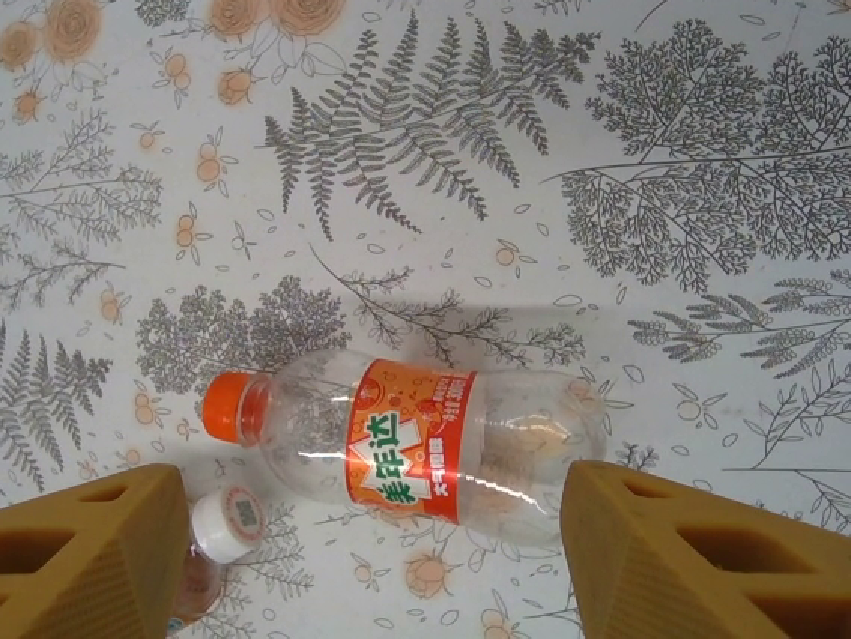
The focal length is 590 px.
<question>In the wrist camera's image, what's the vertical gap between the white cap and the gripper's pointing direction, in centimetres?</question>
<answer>down 13.2cm</answer>
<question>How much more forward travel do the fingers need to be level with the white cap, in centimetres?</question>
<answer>10.9cm</answer>
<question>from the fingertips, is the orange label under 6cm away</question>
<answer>no</answer>
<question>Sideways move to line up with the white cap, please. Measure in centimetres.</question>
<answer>left 6.1cm</answer>
